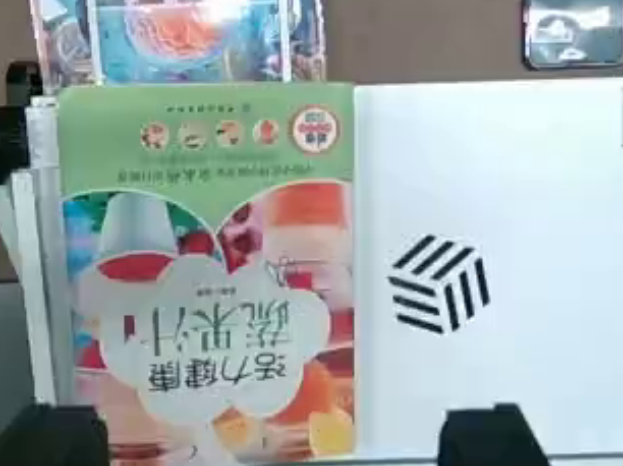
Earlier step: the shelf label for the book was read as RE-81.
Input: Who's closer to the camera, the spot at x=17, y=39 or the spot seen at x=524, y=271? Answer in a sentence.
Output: Between the spot at x=17, y=39 and the spot seen at x=524, y=271, the one more in the foreground is the spot seen at x=524, y=271.
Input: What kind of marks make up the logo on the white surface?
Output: Black stripes
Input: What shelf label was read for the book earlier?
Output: The shelf label was read as RE-81.
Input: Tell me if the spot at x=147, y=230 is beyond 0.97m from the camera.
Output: nope
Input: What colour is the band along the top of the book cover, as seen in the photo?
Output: Light green
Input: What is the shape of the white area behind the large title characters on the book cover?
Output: Cloud-like, with scalloped edges
